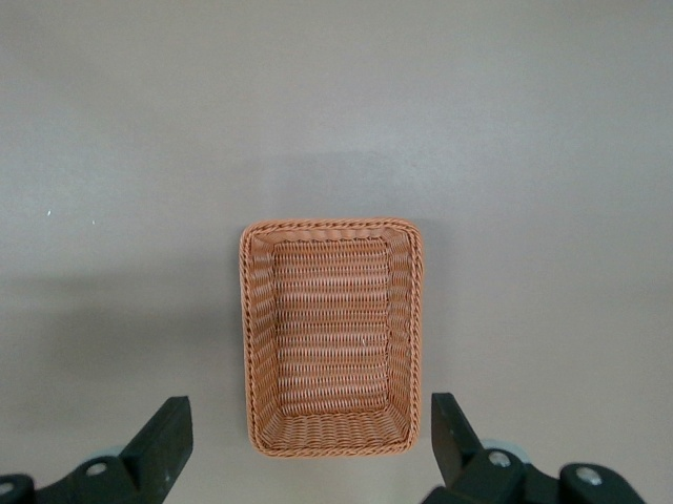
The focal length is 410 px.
Question: Depth check: which is nearer the camera, the point at (x=164, y=365) or the point at (x=143, y=483)?
Answer: The point at (x=143, y=483).

Question: How far away does the point at (x=434, y=87) sit from the point where this was shot? (Unit: cm)
Answer: Roughly 56.9 cm.

Question: what depth is the point at (x=656, y=265) at
(Unit: cm)
Answer: Roughly 60.7 cm.

Question: depth of the point at (x=65, y=321)
(Unit: cm)
Answer: Roughly 61.0 cm.

